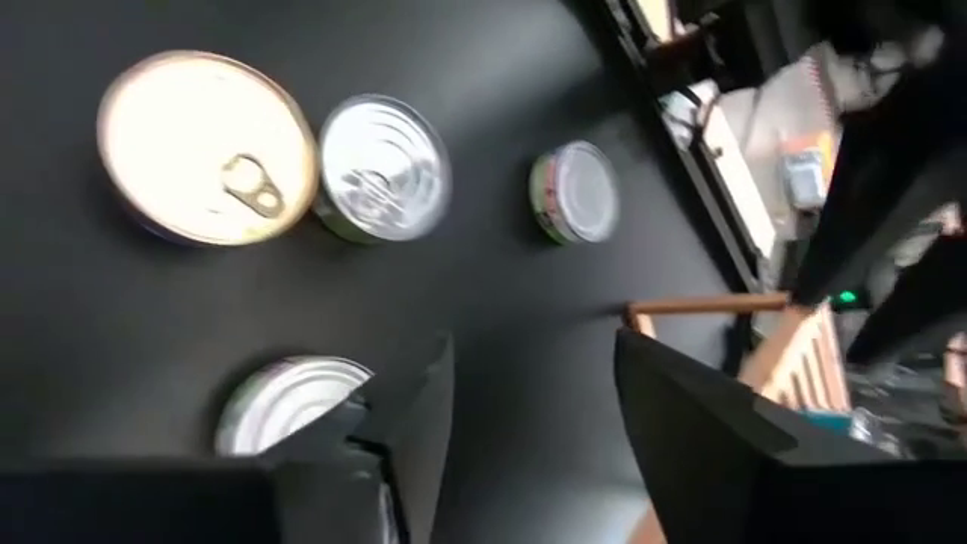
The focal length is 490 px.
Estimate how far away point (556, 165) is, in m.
0.40
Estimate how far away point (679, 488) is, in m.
0.08
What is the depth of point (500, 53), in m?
0.41
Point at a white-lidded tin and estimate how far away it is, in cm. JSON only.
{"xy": [206, 145], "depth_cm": 21.6}
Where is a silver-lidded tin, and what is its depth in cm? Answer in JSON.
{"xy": [384, 195], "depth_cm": 28.7}
